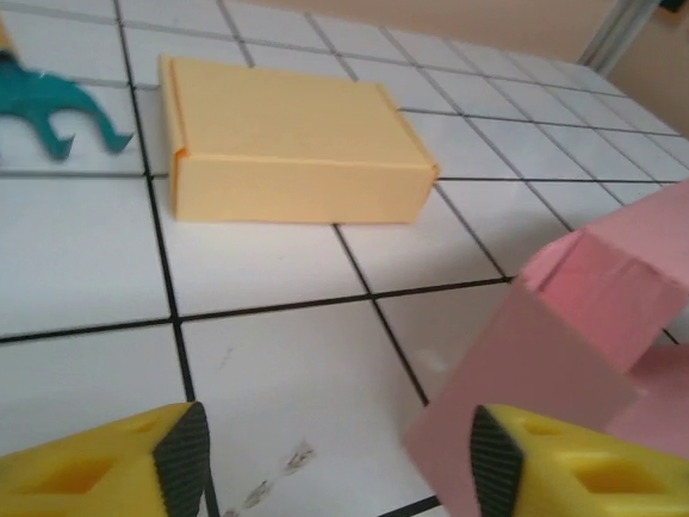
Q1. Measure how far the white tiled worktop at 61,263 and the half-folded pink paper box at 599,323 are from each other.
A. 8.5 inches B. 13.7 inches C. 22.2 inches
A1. A. 8.5 inches

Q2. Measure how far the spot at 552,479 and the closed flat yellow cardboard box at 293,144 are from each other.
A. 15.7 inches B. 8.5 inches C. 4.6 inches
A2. B. 8.5 inches

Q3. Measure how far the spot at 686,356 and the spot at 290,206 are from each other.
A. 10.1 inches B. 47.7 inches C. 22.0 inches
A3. A. 10.1 inches

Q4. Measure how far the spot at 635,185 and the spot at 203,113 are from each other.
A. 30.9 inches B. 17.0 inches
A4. B. 17.0 inches

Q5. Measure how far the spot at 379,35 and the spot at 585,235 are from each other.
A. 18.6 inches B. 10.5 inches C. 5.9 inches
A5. A. 18.6 inches

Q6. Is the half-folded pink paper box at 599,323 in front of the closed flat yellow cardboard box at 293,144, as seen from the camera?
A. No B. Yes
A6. B. Yes

